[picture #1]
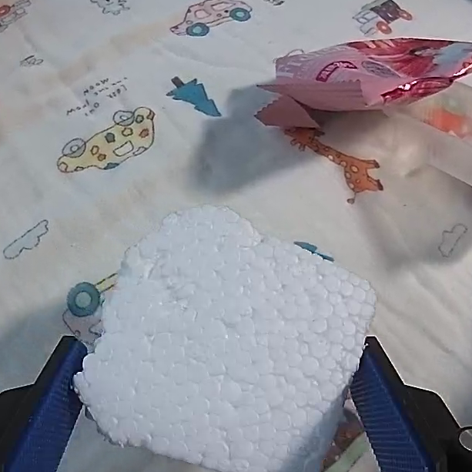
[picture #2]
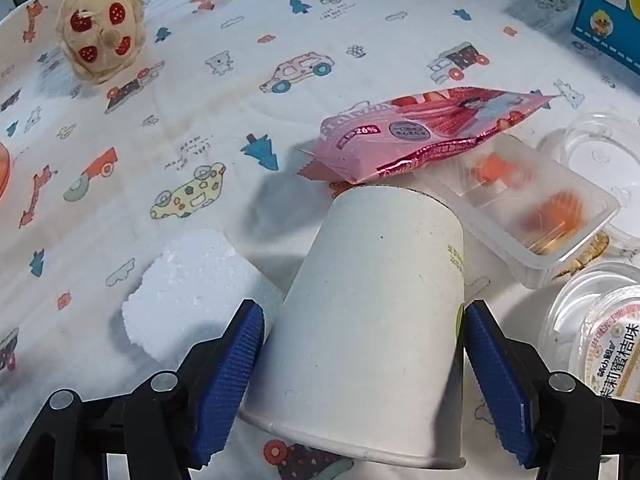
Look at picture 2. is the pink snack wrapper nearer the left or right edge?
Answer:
right
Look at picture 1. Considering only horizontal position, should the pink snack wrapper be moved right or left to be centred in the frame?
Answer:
left
